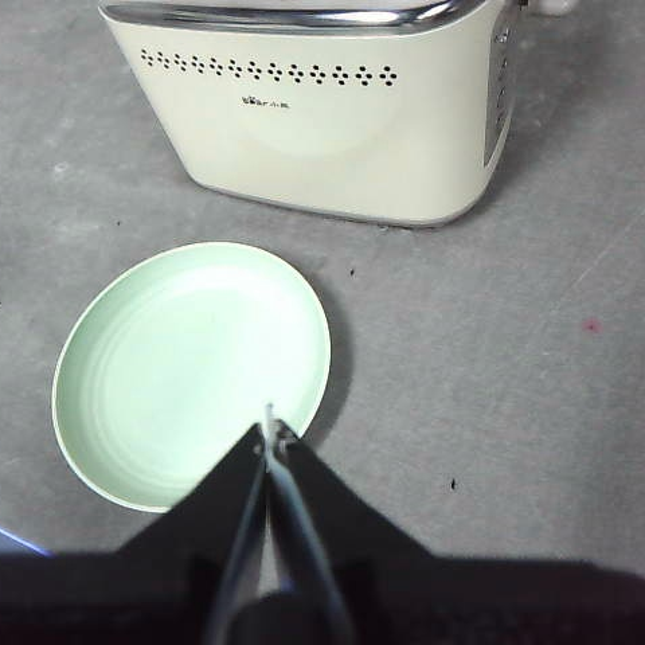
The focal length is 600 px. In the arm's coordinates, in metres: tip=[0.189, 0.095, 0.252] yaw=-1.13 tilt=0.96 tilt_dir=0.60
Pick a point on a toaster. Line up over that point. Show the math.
Toaster: at (368, 114)
Spot straight below the gripper: (363, 605)
Gap right in the picture: about 0.032 m
Gap up in the picture: about 0.238 m
Picture right, in the arm's axes = (cos(yaw), sin(yaw)) = (cos(-1.13), sin(-1.13)) = (0.427, -0.904)
Picture up, in the arm's axes = (-sin(yaw), cos(yaw)) = (0.904, 0.427)
Move = gap right * picture right + gap up * picture up = 0.032 * (0.427, -0.904) + 0.238 * (0.904, 0.427) = (0.229, 0.073) m
Goal = tip + move = (0.189, 0.095) + (0.229, 0.073) = (0.418, 0.168) m
Length of the move = sqrt(0.229^2 + 0.073^2) = 0.240 m
Lined up to begin with (within 0.02 m)? 0.240 >= 0.02, so no
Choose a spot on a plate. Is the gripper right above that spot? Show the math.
Plate: at (210, 332)
Spot straight below the gripper: (363, 605)
Gap right in the picture: about -0.096 m
Gap up in the picture: about 0.180 m
Picture right, in the arm's axes = (cos(yaw), sin(yaw)) = (cos(-1.13), sin(-1.13)) = (0.427, -0.904)
Picture up, in the arm's axes = (-sin(yaw), cos(yaw)) = (0.904, 0.427)
Move = gap right * picture right + gap up * picture up = -0.096 * (0.427, -0.904) + 0.180 * (0.904, 0.427) = (0.122, 0.164) m
Goal = tip + move = (0.189, 0.095) + (0.122, 0.164) = (0.311, 0.259) m
Length of the move = sqrt(0.122^2 + 0.164^2) = 0.204 m
Lined up (within 0.02 m)? 0.204 >= 0.02, so no
